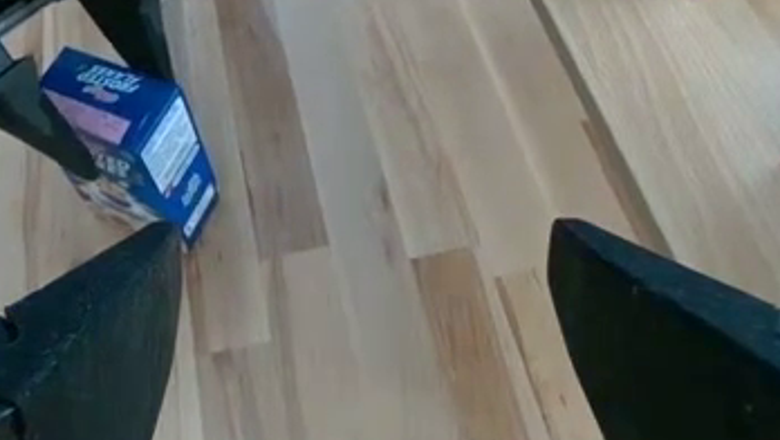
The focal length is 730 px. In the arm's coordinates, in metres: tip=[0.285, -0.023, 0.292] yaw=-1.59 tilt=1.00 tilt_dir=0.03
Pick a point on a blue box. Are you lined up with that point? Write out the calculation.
Blue box: at (124, 111)
Going straight down, the gripper lands: below the image
Offset right in the image ≈ -0.111 m
Offset up in the image ≈ 0.160 m
Image right, in the arm's axes = (cos(yaw), sin(yaw)) = (cos(-1.59), sin(-1.59)) = (-0.019, -1.000)
Image up, in the arm's axes = (-sin(yaw), cos(yaw)) = (1.000, -0.019)
Move = offset right · image right + offset up · image up = -0.111 · (-0.019, -1.000) + 0.160 · (1.000, -0.019) = (0.162, 0.108) m
New position = tip + move = (0.285, -0.023) + (0.162, 0.108) = (0.447, 0.085) m
Distance to move = √(0.162² + 0.108²) = 0.195 m
Lined up (within 0.02 m)? 0.195 ≥ 0.02, so no
